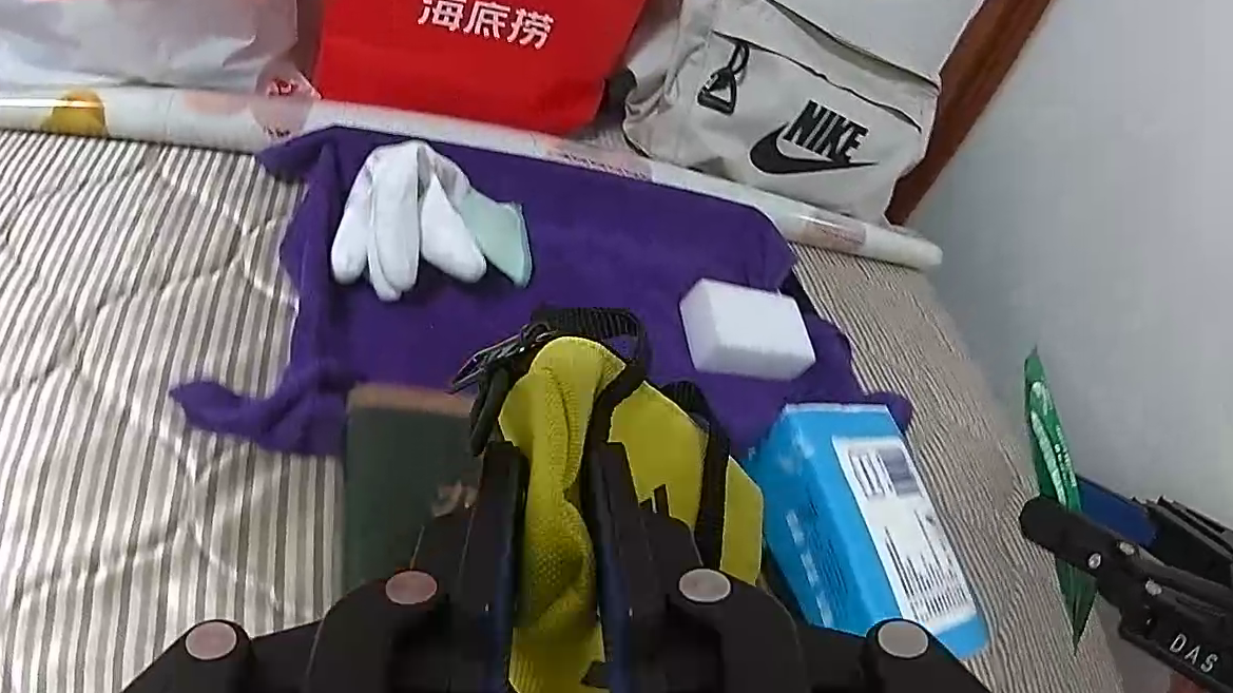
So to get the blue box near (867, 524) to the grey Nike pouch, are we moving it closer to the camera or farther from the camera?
farther
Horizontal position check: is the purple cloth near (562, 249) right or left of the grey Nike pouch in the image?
left
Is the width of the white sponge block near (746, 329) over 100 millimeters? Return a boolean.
False
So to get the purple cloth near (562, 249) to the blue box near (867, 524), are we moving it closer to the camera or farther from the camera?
closer
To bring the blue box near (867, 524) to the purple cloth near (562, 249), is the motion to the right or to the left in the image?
left
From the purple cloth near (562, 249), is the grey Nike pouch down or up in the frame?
up
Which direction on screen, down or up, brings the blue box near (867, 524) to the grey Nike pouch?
up
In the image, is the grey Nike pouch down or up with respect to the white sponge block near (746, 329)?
up
